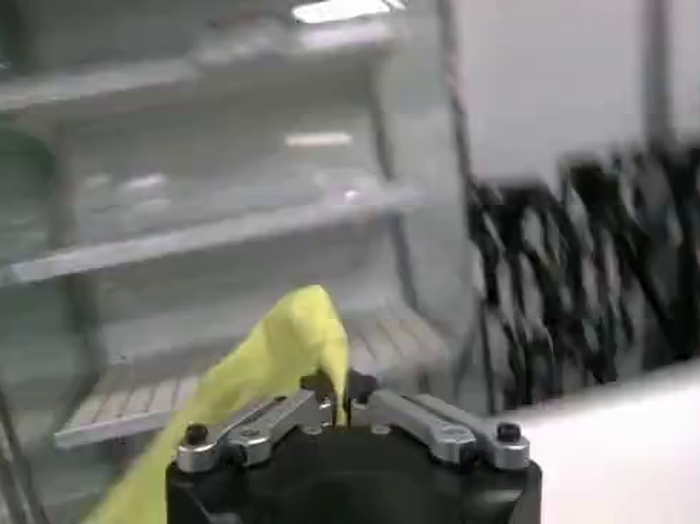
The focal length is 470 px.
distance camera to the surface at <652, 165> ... 1.45 meters
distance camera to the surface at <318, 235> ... 1.39 meters
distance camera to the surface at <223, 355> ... 1.23 meters
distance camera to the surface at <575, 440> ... 0.61 meters
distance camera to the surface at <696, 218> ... 1.36 meters
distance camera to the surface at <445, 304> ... 1.12 meters
